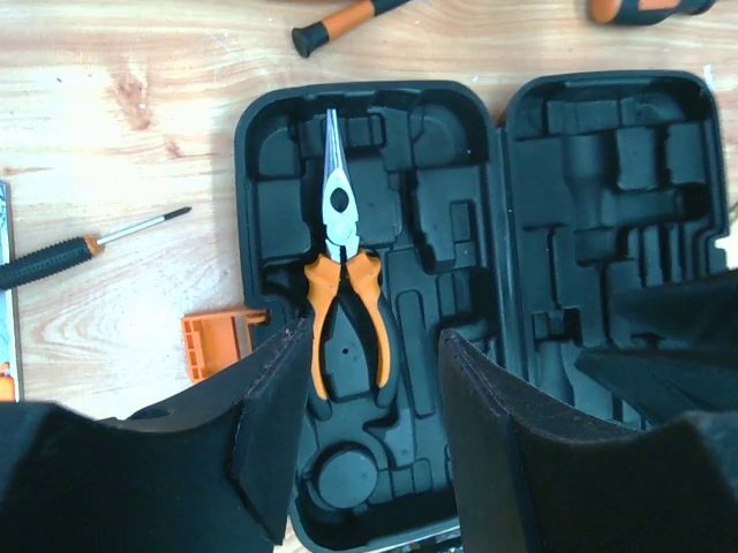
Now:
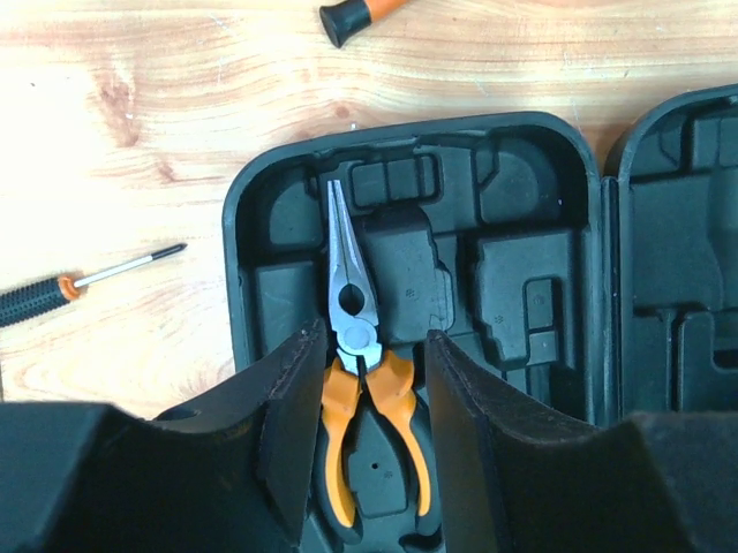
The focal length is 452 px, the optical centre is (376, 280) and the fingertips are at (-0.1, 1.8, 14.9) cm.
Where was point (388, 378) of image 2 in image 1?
[363, 262]
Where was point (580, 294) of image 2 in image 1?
[487, 210]
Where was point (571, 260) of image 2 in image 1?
[480, 188]
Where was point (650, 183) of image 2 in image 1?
[525, 141]
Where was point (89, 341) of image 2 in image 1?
[104, 294]
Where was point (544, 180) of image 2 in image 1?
[457, 137]
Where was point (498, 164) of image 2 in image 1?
[425, 125]
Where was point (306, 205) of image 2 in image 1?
[288, 145]
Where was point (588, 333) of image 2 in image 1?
[495, 238]
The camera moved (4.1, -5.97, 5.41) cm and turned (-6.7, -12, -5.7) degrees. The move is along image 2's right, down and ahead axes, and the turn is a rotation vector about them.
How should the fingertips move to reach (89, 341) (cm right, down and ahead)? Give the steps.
In image 1: (104, 294)
Lens distortion: small
Corrected for the turn = (104, 294) rotated by (6.7, 12, 5.7) degrees = (221, 222)
Parallax in x = 221 - 89 = 132 px
Pixels from centre = 221 - 376 = -155 px
Depth = (focal length * move right - pixels from centre * move ahead) / parallax = (452 * 4.1 - (-155) * 5.41) / 132 = (1853.2 - (-838.55)) / 132 = 2691.75 / 132 = 20.4 cm
Right of the camera: about -13.1 cm
Down from the camera: about 2.8 cm
From the fingertips = (right, down, depth) - fingertips = (-13.1, 2.8, 20.4) - (-0.1, 1.8, 14.9) = (-13.0, 1.0, 5.5) cm
Between the fingers? no
